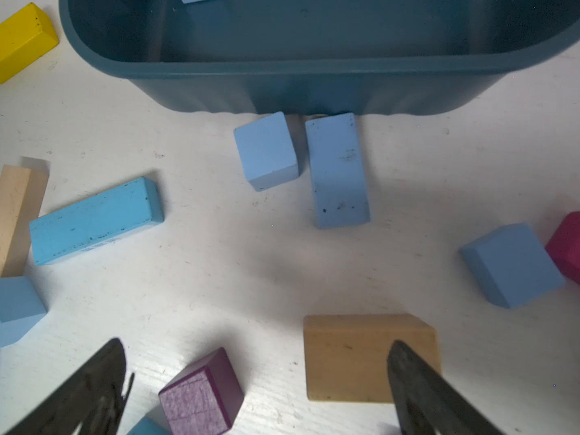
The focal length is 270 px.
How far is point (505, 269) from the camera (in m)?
0.136
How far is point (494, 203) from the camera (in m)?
0.153
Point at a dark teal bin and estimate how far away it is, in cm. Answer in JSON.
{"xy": [320, 35], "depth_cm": 18.3}
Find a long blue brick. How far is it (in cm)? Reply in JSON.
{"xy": [82, 226], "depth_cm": 17.6}
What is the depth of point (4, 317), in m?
0.162
